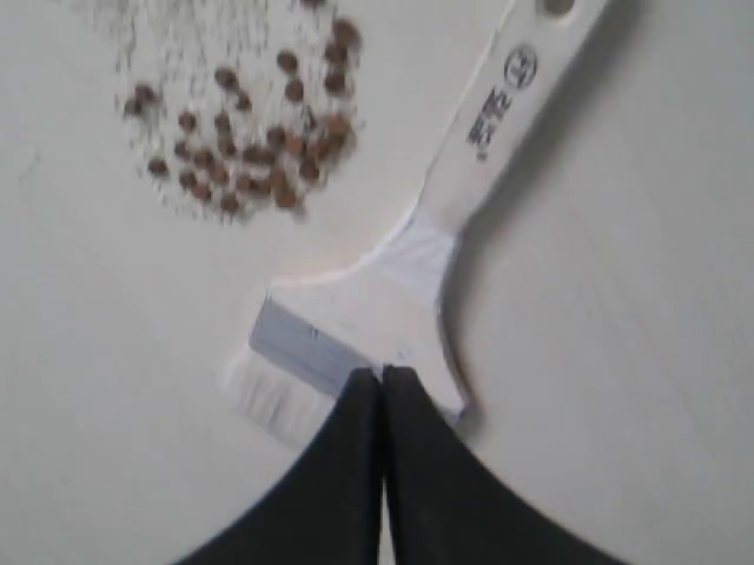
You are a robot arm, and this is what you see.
Q: Along the gripper frame's vertical axis, how far is the printed handle at (535, 46) from where the gripper points?
1) up 69 millimetres
2) down 69 millimetres
A: 1
Q: With respect to the gripper, is the printed handle at (535, 46) located on the left or on the right?
1) right
2) left
A: 1
Q: How far ahead, along the approach direction, is the printed handle at (535, 46) from the gripper fingers?
1) 148 millimetres
2) 85 millimetres
A: 2
